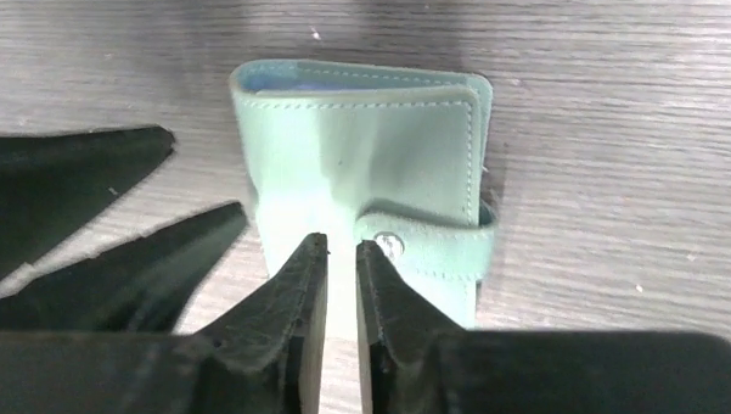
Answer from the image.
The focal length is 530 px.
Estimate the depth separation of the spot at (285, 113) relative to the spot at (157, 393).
11.1 centimetres.
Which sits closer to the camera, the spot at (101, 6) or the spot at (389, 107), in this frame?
The spot at (389, 107), it seems.
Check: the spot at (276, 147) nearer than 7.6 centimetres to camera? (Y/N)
N
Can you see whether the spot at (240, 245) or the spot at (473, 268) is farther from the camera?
The spot at (240, 245) is deeper.
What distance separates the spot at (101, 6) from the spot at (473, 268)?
About 14.6 centimetres, straight-line.
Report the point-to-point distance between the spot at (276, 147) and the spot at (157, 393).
roughly 12.4 centimetres
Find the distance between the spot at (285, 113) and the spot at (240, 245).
About 8.8 centimetres, straight-line.
